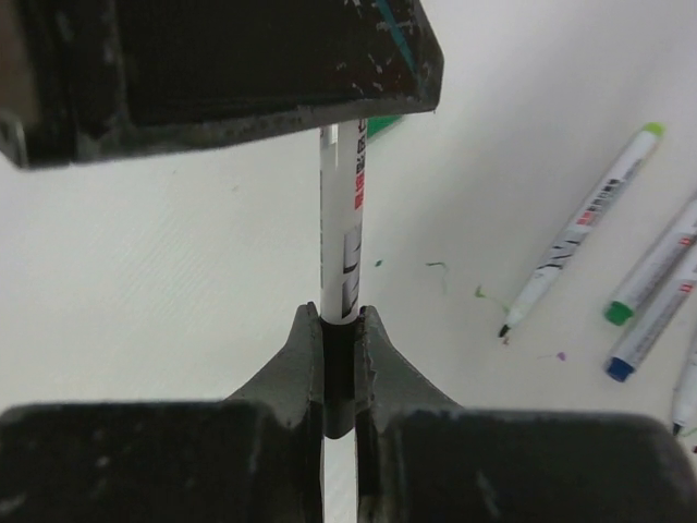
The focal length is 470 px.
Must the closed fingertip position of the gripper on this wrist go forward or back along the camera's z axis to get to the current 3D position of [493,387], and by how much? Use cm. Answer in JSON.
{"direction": "forward", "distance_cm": 7.4}

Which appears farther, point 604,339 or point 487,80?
point 487,80

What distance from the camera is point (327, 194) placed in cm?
10.1

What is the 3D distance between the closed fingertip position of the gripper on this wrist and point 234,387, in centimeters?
12.1

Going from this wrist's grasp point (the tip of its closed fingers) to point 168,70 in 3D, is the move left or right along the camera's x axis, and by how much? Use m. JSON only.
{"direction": "left", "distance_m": 0.019}

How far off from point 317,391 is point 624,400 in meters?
0.187

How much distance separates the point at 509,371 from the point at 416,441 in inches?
8.19

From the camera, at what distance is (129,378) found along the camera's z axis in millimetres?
255

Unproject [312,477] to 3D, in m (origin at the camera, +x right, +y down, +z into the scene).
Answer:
(-0.004, 0.025, 0.055)

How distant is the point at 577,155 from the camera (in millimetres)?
246

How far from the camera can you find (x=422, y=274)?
244mm

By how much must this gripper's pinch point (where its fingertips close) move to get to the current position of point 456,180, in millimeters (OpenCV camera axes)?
(60, -61, 104)

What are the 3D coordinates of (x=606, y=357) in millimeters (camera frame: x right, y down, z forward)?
(120, 45, 218)

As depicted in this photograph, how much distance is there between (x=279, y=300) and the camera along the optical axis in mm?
253

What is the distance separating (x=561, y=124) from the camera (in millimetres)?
252

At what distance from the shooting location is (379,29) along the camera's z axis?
0.085m

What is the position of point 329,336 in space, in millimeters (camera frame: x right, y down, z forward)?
(-5, 18, 115)

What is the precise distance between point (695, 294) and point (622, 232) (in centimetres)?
4.2

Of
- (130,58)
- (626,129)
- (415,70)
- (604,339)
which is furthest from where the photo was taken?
(626,129)

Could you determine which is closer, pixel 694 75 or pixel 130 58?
pixel 130 58

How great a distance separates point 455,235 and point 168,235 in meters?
0.164

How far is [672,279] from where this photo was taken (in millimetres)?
218

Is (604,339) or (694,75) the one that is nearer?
(604,339)

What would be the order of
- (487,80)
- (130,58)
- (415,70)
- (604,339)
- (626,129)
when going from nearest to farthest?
(130,58)
(415,70)
(604,339)
(626,129)
(487,80)

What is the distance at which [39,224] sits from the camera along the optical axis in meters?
0.293

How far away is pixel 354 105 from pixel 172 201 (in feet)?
0.738

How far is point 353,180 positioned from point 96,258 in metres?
0.236
